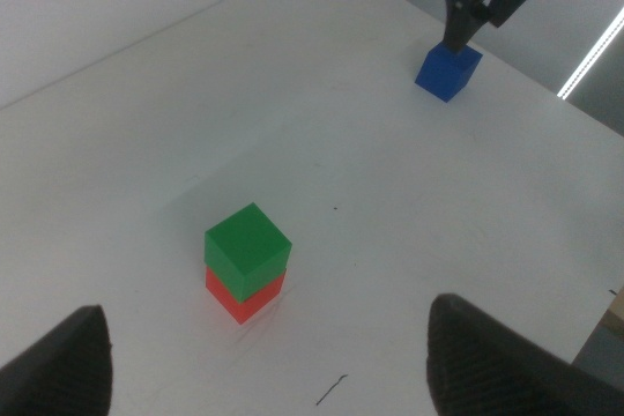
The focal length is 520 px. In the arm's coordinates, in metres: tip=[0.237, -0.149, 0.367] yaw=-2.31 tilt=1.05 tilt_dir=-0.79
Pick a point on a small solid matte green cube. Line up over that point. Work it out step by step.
Small solid matte green cube: pixel (246, 244)
Going straight down, the gripper lands: below the image
Error right in the image: about 0.003 m
Error up in the image: about 0.172 m
Image right, in the arm's axes = (cos(yaw), sin(yaw)) = (cos(-2.31), sin(-2.31)) = (-0.674, -0.739)
Image up, in the arm's axes = (-sin(yaw), cos(yaw)) = (0.739, -0.674)
Move = error right * image right + error up * image up = 0.003 * (-0.674, -0.739) + 0.172 * (0.739, -0.674) = (0.125, -0.118) m
New position = tip + move = (0.237, -0.149) + (0.125, -0.118) = (0.362, -0.267) m
Distance to move = sqrt(0.125^2 + (-0.118)^2) = 0.172 m
Lined up before moving (within 0.02 m)? 0.172 >= 0.02, so no
